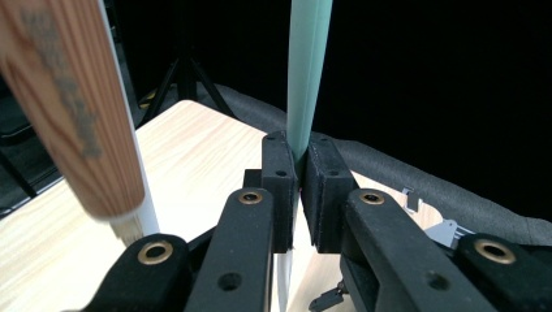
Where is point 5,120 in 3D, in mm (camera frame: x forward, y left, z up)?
(820, 789, 105)

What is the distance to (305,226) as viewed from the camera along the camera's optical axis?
0.464 meters

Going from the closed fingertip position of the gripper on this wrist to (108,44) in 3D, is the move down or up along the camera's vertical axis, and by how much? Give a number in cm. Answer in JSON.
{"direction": "up", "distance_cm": 3.1}

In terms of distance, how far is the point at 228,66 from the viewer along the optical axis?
1.653 meters

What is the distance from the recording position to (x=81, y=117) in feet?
0.244

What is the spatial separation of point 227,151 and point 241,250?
516 millimetres

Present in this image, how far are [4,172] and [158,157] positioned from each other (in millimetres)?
1095

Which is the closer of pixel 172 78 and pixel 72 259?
pixel 72 259

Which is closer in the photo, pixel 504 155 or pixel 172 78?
pixel 504 155

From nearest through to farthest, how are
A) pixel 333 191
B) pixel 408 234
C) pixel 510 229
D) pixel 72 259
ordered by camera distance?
pixel 408 234, pixel 333 191, pixel 72 259, pixel 510 229

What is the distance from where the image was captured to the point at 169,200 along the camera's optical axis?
462mm

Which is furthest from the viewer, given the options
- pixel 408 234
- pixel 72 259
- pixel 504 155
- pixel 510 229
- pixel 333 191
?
pixel 510 229

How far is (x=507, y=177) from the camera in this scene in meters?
1.271

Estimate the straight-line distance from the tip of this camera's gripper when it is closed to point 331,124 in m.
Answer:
1.452

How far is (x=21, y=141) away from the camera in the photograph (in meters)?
0.836

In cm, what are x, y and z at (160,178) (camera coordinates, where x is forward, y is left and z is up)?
(49.3, 20.1, -3.9)

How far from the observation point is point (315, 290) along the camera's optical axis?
394mm

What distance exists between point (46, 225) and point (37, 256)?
0.048 meters

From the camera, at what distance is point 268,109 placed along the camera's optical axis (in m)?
1.671

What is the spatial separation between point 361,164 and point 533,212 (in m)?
0.809

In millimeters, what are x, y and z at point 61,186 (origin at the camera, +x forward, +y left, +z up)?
(451, 345, -49)

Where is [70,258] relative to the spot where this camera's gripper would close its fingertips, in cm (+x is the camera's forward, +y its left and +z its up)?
(26.4, 28.5, -13.5)

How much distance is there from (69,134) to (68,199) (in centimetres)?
45.4

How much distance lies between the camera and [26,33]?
5.8 cm

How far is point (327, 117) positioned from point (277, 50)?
43.3cm

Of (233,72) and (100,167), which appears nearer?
(100,167)

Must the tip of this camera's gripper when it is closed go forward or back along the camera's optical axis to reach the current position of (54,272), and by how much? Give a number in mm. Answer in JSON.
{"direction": "forward", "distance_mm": 248}
